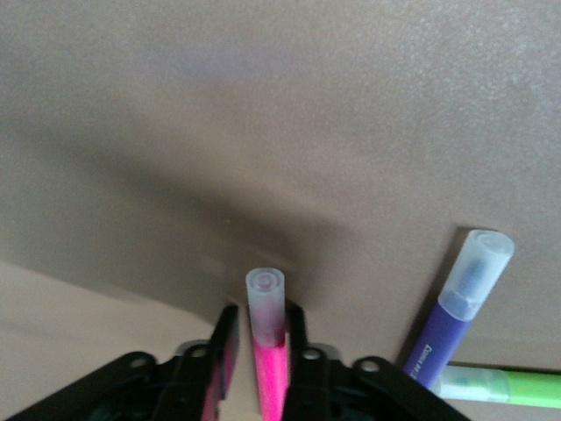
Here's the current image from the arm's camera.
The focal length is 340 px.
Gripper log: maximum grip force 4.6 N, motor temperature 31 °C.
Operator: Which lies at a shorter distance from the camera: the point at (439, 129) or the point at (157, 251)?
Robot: point at (439, 129)
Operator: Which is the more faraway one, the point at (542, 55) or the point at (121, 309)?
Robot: point at (121, 309)
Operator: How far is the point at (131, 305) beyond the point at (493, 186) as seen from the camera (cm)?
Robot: 4.3
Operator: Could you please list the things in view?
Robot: Pink, purple-blue and green markers; black gripper fingers
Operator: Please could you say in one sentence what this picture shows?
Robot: A black gripper has its fingers on either side of a pink marker, with a purple-blue marker and a green marker nearby on a plain surface.
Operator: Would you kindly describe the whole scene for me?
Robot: Three capped markers are seen against a plain greyish-beige surface. A pink one is between two black gripper fingers at the bottom, while a purple-blue one and a bright green one lie towards the lower right. A soft, dark shadow stretches across the surface on the left.
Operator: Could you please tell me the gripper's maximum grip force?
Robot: 4.6 N
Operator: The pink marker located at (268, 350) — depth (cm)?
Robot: 15.4
